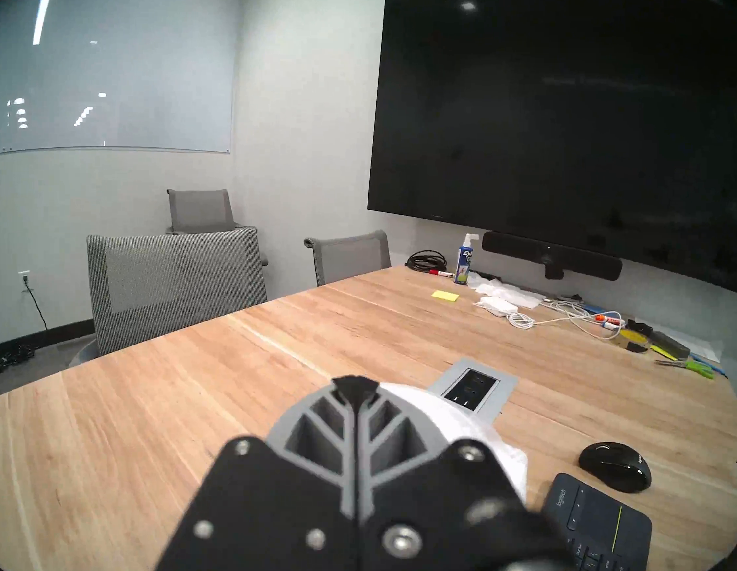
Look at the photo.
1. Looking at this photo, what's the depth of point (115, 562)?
approx. 20.5 cm
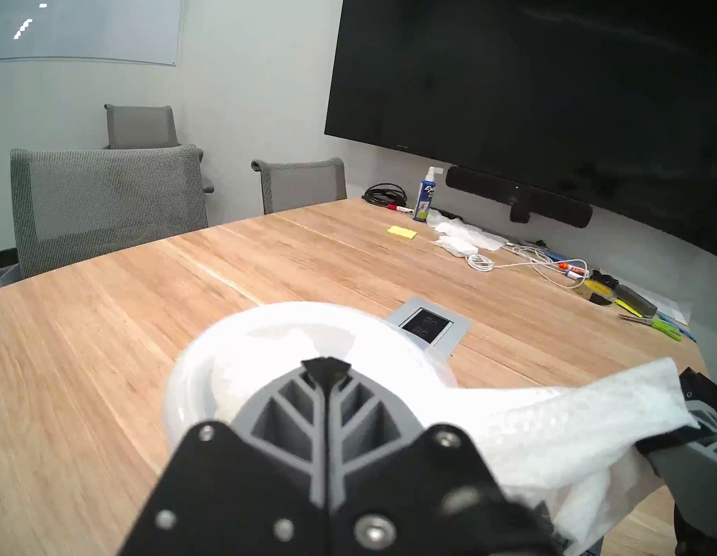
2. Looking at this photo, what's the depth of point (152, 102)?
approx. 196.4 cm
